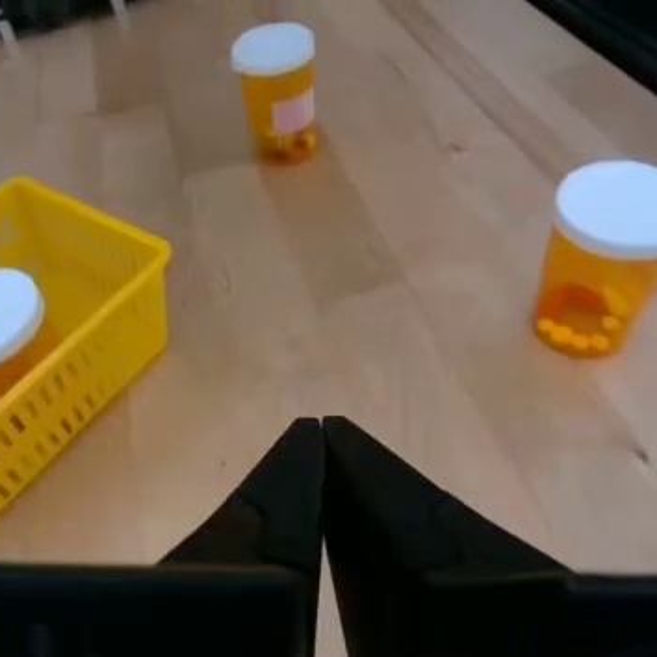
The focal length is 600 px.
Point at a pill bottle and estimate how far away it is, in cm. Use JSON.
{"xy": [631, 206], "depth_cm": 20.1}
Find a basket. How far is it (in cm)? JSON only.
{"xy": [95, 260], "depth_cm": 28.7}
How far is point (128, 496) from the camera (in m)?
0.24
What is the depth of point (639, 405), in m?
0.23
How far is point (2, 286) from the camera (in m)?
0.22
